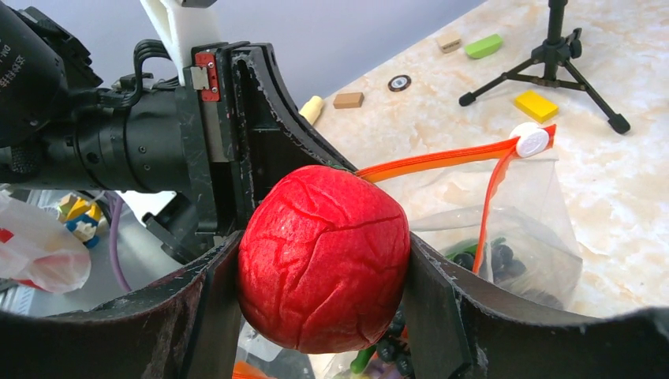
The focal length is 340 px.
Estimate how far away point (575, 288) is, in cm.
31.6
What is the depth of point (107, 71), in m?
0.543
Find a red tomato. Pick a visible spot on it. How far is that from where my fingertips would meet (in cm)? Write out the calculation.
Where the fingertips would meet: pixel (325, 239), depth ~ 14.9 cm
Red tomato: pixel (325, 254), depth ~ 10.7 cm
Forward = object depth - fingertip depth = 10.7 - 14.9 = -4.2 cm
Right of the fingertips ~ 0.1 cm
Down from the fingertips ~ -0.1 cm
Total distance = sqrt(forward**2 + right**2 + down**2) = sqrt((-4.2)**2 + 0.1**2 + (-0.1)**2) = 4.2 cm
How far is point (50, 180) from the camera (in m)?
0.179
